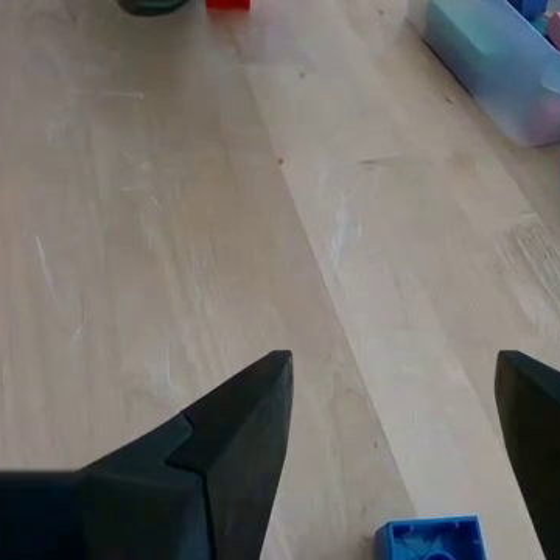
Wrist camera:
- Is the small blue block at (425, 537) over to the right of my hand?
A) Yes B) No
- A
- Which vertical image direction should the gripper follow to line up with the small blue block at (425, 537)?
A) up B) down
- B
